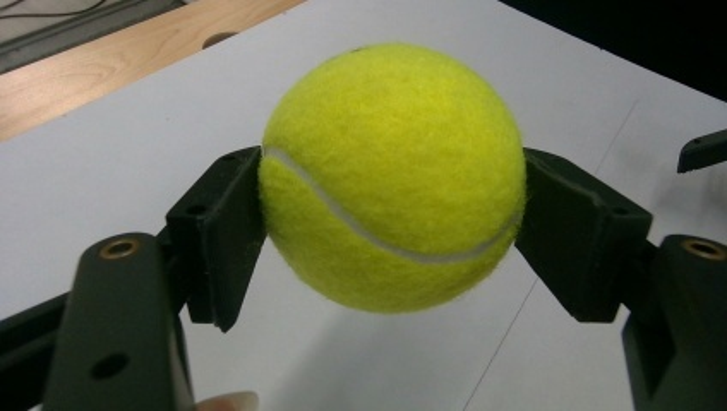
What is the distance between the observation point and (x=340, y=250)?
8.6 cm

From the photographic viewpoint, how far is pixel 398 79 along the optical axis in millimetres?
83

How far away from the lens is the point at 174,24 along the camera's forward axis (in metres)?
0.357

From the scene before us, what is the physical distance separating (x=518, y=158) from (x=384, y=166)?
0.036 metres

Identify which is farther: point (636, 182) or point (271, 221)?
point (636, 182)

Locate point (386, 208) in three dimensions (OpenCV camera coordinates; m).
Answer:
(0.005, 0.000, 0.080)

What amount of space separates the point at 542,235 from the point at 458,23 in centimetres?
34.1

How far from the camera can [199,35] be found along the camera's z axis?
35.1 cm

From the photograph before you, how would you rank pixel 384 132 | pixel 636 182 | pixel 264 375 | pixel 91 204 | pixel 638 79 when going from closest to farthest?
pixel 384 132
pixel 264 375
pixel 91 204
pixel 636 182
pixel 638 79

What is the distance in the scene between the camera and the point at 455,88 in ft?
0.279

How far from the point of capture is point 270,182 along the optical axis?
0.094 metres

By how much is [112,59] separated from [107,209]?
0.600 feet

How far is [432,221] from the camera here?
0.080 meters

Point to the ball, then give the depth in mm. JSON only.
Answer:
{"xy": [391, 177], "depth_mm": 79}

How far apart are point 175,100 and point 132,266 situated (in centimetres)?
23.6

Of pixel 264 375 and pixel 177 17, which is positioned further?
pixel 177 17

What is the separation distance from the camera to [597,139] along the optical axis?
0.964 feet

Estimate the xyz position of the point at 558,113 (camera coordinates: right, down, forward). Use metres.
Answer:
(0.161, -0.076, 0.306)
